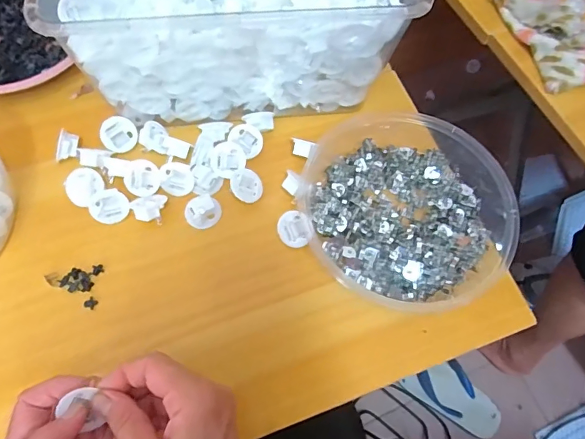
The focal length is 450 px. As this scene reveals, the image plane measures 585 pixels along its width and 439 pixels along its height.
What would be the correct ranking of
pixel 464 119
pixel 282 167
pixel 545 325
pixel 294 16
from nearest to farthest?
pixel 294 16
pixel 282 167
pixel 545 325
pixel 464 119

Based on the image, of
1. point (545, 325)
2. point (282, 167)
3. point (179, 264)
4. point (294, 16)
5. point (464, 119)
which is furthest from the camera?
point (464, 119)

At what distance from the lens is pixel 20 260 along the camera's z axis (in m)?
0.389

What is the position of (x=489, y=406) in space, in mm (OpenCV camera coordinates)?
(363, 346, 813)

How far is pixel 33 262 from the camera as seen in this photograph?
0.389 meters

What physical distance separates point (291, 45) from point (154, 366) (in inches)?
10.61

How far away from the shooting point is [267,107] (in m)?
0.452

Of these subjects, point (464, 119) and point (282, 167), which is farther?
point (464, 119)

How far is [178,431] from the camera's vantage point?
0.251m

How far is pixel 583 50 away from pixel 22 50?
59.8 cm

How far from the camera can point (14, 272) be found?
38.4 cm

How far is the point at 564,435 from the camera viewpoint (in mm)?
804

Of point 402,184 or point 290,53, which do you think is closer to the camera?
point 290,53

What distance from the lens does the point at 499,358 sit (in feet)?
2.590

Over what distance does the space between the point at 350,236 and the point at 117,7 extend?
276 mm

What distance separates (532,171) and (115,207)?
970 millimetres

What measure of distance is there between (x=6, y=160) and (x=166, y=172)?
0.156 meters

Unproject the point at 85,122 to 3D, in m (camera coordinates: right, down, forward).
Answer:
(-0.215, -0.100, 0.467)

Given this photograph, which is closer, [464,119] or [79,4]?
[79,4]

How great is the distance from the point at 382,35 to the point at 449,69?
2.958 ft

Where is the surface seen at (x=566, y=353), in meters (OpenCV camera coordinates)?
(0.522, 0.256, 0.841)

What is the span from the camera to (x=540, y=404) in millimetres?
822

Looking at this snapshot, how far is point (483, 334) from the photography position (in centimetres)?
38.1
